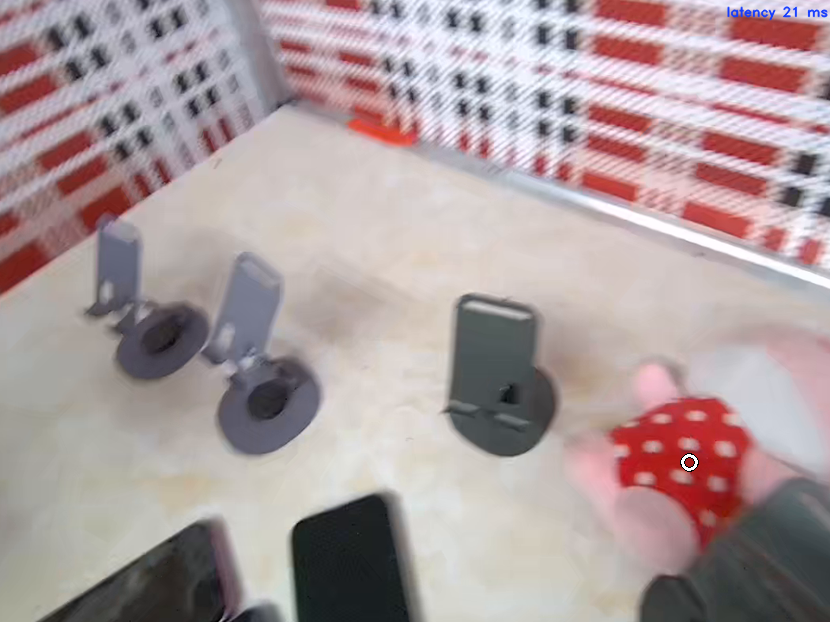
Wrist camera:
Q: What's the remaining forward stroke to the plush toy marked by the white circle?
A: Roughly 16.3 centimeters.
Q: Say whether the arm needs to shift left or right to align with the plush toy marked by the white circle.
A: Right.
